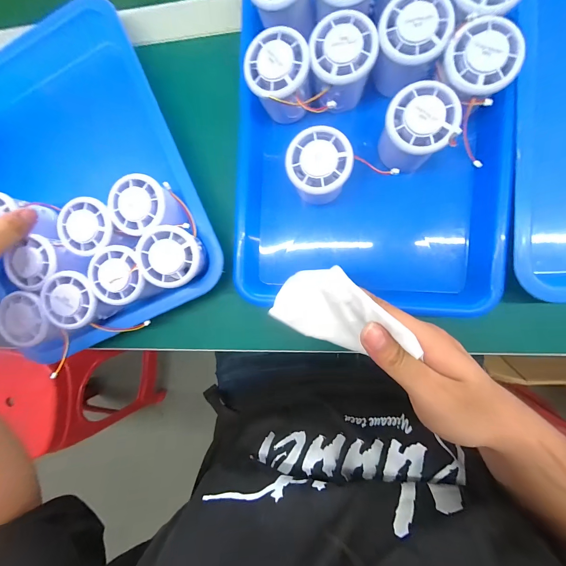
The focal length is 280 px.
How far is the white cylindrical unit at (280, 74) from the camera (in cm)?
25.6
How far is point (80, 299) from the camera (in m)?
0.270
